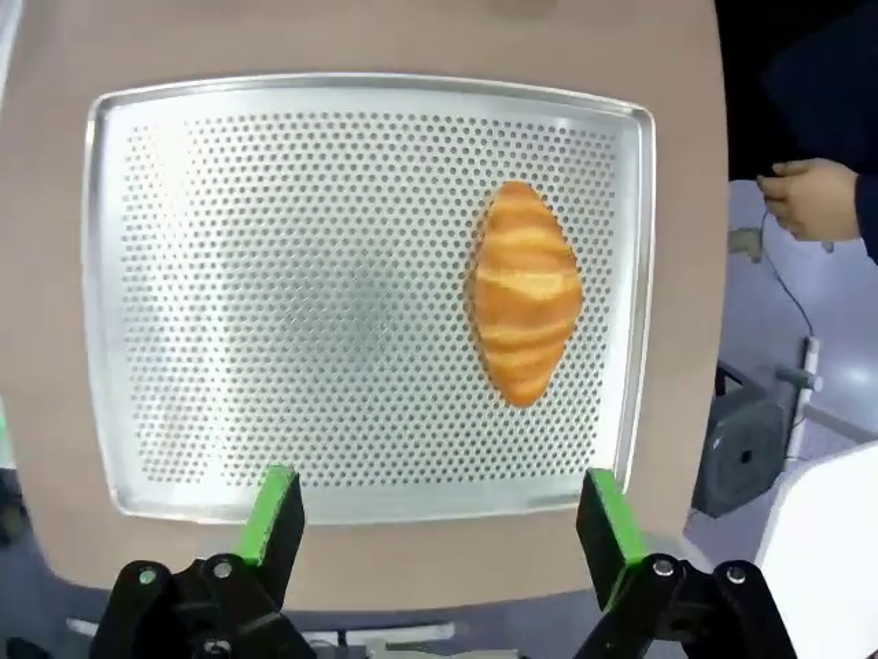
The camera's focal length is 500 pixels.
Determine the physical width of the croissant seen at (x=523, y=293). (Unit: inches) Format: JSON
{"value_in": 2.8}
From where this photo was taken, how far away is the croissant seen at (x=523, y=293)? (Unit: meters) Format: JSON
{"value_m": 0.289}
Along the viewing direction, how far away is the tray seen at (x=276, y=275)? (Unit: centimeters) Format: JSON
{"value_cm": 31.4}
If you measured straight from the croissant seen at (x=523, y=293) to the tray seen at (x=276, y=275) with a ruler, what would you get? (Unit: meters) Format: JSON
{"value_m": 0.159}
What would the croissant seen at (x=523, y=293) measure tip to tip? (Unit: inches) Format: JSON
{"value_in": 5.1}
